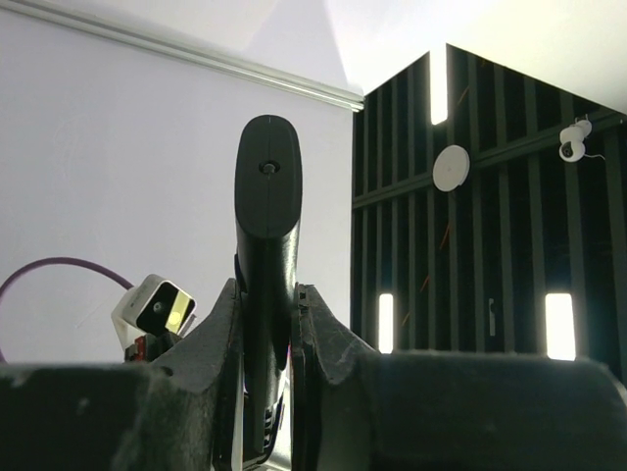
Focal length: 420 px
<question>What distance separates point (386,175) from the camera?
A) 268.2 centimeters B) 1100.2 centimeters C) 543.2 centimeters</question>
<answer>A</answer>
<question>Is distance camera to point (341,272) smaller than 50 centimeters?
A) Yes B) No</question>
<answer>B</answer>
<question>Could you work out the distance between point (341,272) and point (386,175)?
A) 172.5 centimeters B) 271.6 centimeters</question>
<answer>A</answer>
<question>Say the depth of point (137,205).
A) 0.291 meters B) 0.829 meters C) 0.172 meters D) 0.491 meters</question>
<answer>B</answer>
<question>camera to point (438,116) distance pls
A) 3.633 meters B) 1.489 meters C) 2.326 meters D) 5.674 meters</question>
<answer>C</answer>
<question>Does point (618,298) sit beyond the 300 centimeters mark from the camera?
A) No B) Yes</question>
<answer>A</answer>
